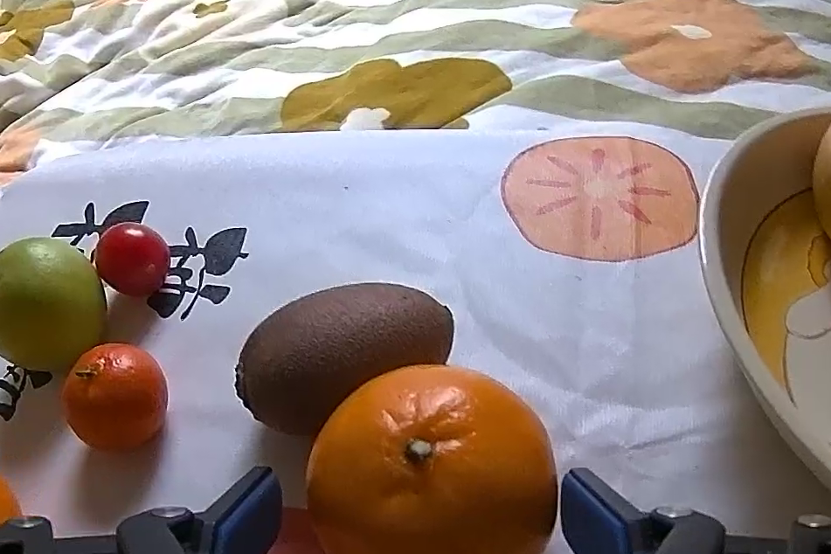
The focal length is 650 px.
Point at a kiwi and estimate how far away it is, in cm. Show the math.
Position in the image: (327, 342)
Endpoints: (242, 401), (430, 297)
Size in pixels = sqrt((430 - 242)**2 + (401 - 297)**2) = 215 px
Actual size ~ 6.3 cm
Distance from the camera = focal length * actual size / size in pixels = 650 * 6.3 / 215 = 19.0 cm
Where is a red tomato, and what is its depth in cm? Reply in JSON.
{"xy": [133, 255], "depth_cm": 24.0}
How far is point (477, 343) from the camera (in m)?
0.215
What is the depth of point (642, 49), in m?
0.663
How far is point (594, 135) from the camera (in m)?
0.281
